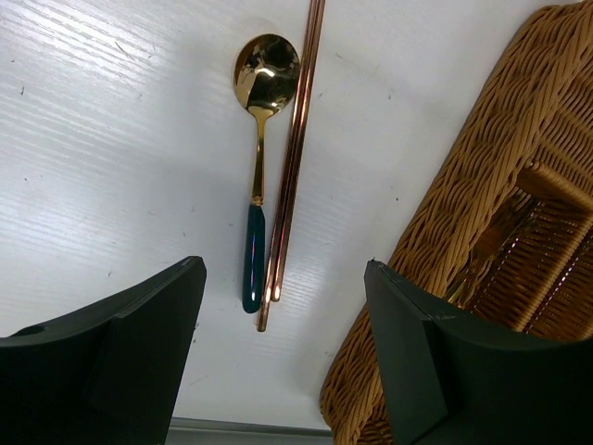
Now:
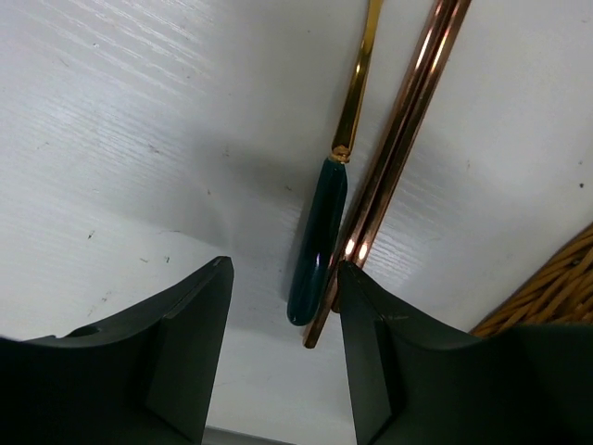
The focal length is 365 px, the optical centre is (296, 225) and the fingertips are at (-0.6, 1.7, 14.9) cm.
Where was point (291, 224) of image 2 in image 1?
[235, 248]
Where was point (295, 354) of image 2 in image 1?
[252, 339]
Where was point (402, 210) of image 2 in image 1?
[300, 228]
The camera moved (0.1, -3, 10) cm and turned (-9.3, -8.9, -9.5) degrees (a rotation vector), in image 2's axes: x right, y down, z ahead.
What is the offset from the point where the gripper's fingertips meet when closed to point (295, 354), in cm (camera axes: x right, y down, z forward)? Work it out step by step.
Same point in image 1: (252, 339)
Lens distortion: small
With the camera's turn undone = (252, 339) rotated by (9.3, 8.9, 9.5) degrees = (297, 272)
Parallax in y = 272 - 354 = -82 px
Pixels from centre = 272 - 225 = 47 px
Depth = (focal length × move down - pixels from centre × move ahead) / parallax = (365 × (-3) - 47 × 10) / (-82) = (-1095 - 470) / (-82) = -1565 / (-82) = 19.1 cm
Right of the camera = (x - centre x) × depth / focal length = (295 - 296) × 19.1 / 365 = -0.1 cm
Down from the camera = (y - centre y) × depth / focal length = (354 - 225) × 19.1 / 365 = 6.8 cm
Offset = (right, down, depth) - fingertips = (-0.1, 6.8, 19.1) - (-0.6, 1.7, 14.9) = (0.5, 5.1, 4.2) cm
Between the fingers? no
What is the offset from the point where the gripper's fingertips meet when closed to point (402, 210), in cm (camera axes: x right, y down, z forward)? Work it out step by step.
Same point in image 1: (300, 228)
Lens distortion: small
With the camera's turn undone = (300, 228) rotated by (9.3, 8.9, 9.5) degrees = (362, 174)
Parallax in x = 362 - 402 = -40 px
Pixels from centre = 362 - 296 = 66 px
Depth = (focal length × move right - pixels from centre × move ahead) / parallax = (365 × 0.1 - 66 × 10) / (-40) = (36.5 - 660) / (-40) = -623.5 / (-40) = 15.6 cm
Right of the camera = (x - centre x) × depth / focal length = (402 - 296) × 15.6 / 365 = 4.5 cm
Down from the camera = (y - centre y) × depth / focal length = (210 - 225) × 15.6 / 365 = -0.6 cm
Offset = (right, down, depth) - fingertips = (4.5, -0.6, 15.6) - (-0.6, 1.7, 14.9) = (5.1, -2.3, 0.7) cm
Between the fingers? no
